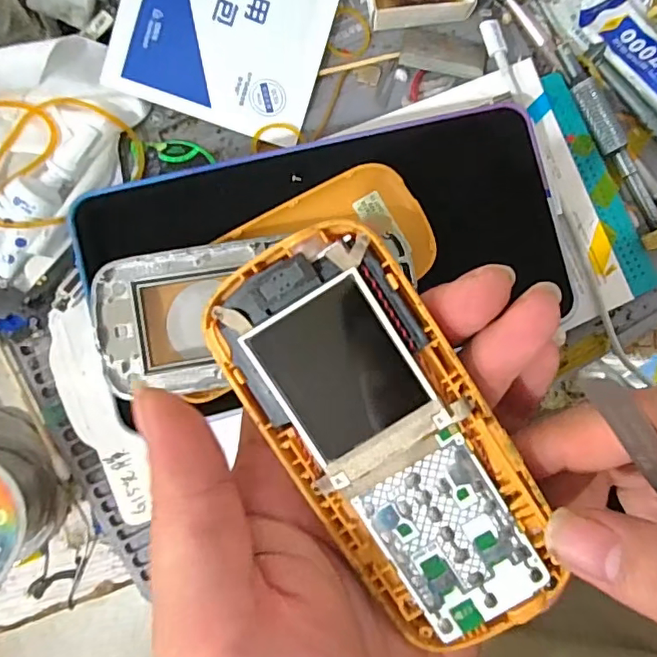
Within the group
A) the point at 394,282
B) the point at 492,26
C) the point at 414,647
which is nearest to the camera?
the point at 394,282

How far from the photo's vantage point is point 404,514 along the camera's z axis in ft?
0.47

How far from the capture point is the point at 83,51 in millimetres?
215

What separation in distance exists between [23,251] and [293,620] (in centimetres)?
17.4

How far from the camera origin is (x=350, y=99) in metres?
0.23

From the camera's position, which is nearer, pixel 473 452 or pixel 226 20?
pixel 473 452

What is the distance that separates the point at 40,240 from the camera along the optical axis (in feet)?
0.72

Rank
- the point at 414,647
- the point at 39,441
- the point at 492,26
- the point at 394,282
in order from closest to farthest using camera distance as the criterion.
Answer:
the point at 394,282 → the point at 414,647 → the point at 492,26 → the point at 39,441

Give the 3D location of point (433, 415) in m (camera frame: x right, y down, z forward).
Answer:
(0.028, 0.021, 0.133)

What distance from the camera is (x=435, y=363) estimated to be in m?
0.13

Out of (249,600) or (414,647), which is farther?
(414,647)

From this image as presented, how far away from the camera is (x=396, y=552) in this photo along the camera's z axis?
14.5 centimetres

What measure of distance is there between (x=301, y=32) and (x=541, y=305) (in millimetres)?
171

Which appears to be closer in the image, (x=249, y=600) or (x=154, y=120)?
(x=249, y=600)

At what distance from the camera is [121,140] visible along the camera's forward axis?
0.23m

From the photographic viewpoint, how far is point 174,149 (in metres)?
0.23

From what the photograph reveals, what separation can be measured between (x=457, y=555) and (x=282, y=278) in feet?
0.29

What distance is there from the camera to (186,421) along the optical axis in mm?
142

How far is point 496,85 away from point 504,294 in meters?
0.14

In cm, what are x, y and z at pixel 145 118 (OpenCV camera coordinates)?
(-7.7, -9.3, 23.0)

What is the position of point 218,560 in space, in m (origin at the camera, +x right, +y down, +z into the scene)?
(-0.024, 0.052, 0.131)

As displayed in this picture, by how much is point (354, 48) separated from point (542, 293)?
6.50 inches
